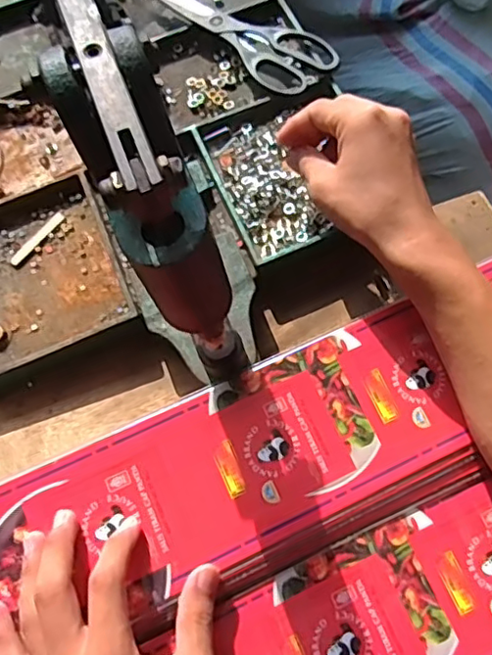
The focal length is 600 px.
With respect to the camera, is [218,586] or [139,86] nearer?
[139,86]

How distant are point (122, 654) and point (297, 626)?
4.26 inches

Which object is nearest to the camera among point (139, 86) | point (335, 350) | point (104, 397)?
point (139, 86)

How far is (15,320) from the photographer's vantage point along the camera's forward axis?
0.477 meters

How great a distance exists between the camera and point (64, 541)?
36.7cm

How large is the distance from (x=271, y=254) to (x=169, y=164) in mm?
246

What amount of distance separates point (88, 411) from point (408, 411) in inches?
9.18

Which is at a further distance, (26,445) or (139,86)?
(26,445)

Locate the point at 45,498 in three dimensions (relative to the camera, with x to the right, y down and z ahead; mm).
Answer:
(-125, 109, 396)

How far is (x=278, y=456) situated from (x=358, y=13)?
1026 mm

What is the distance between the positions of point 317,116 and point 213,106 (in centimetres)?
15.8

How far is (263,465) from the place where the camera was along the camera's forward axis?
15.46 inches

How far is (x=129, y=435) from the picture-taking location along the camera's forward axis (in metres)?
0.404

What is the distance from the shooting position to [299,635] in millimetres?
371

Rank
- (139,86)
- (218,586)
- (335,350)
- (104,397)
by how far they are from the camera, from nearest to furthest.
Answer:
(139,86) → (218,586) → (335,350) → (104,397)

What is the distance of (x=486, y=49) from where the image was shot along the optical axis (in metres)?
1.075

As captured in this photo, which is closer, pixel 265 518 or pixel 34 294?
pixel 265 518

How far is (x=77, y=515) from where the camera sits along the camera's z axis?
1.277 feet

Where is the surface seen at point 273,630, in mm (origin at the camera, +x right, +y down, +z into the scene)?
(18, 186, 373)

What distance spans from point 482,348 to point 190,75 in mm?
370

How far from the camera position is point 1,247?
507mm

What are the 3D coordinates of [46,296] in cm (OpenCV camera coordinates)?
(-15.3, -2.4, 48.4)

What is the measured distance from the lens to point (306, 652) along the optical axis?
368mm
